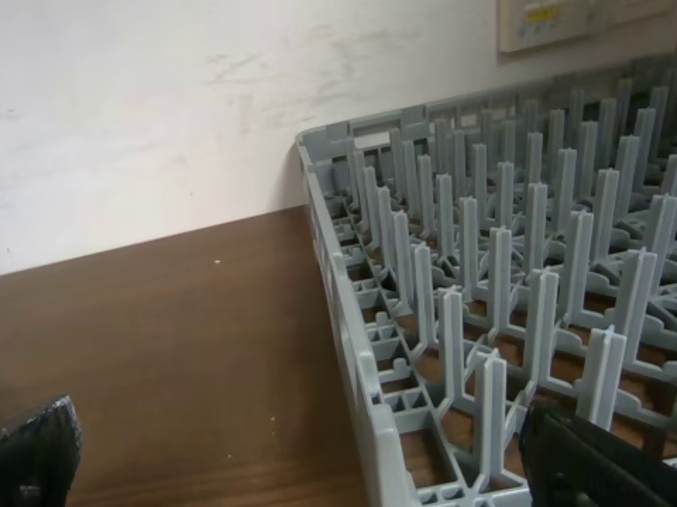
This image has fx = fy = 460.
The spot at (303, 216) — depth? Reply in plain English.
The scene depth at the spot at (303, 216) is 23.6 in.
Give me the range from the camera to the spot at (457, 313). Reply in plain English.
Relative to the camera, the spot at (457, 313) sits at a depth of 10.4 in.
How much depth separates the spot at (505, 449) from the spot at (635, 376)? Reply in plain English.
The range offset of the spot at (635, 376) beyond the spot at (505, 449) is 1.6 in.
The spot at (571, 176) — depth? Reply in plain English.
Relative to the camera, the spot at (571, 176) sits at a depth of 16.9 in.
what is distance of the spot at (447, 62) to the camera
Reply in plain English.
From the look of it, the spot at (447, 62) is 22.2 in from the camera.
